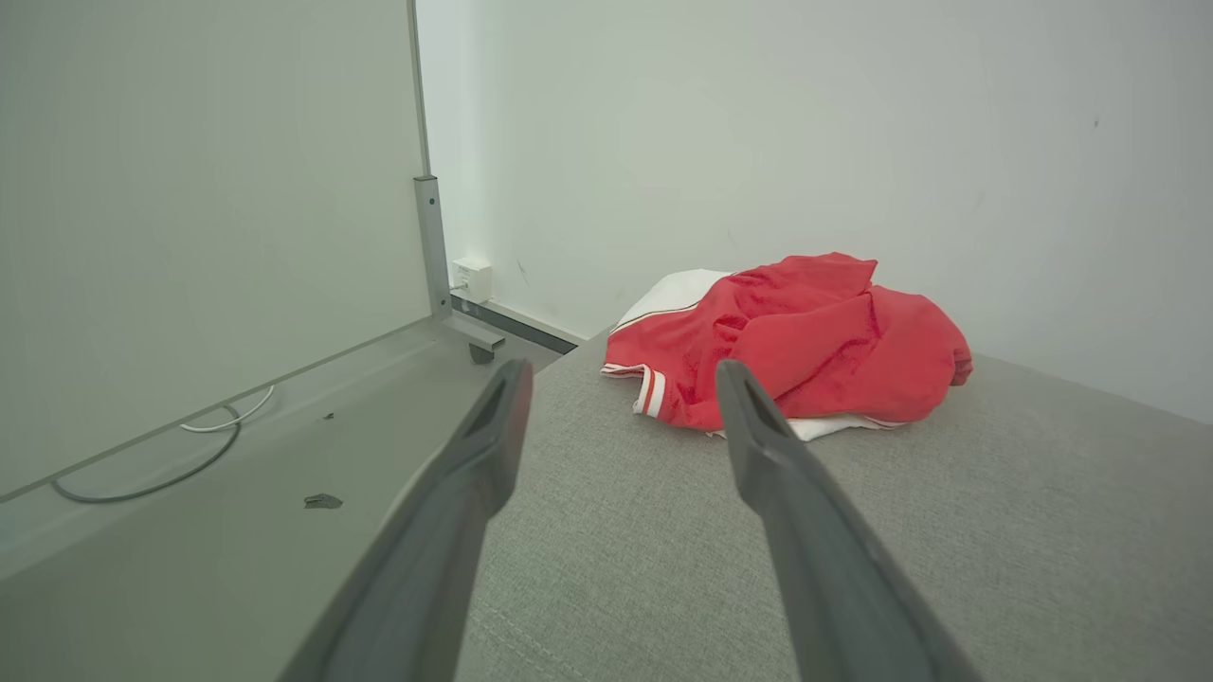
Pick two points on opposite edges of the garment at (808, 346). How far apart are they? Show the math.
Real size ≈ 26.1 cm
Edge pixels: (606, 375), (955, 326)
Size in pixels = √((955 − 606)² + (375 − 326)²) = 352 px
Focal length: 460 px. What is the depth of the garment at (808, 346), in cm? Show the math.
Depth = focal length × real size / size in pixels = 460 × 26.1 / 352 = 34.1 cm
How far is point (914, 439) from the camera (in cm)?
32.0
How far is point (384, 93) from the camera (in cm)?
79.2
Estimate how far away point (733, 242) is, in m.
0.76
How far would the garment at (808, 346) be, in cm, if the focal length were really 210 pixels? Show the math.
Depth = focal length × real size / size in pixels = 210 × 26.1 / 352 = 15.6 cm
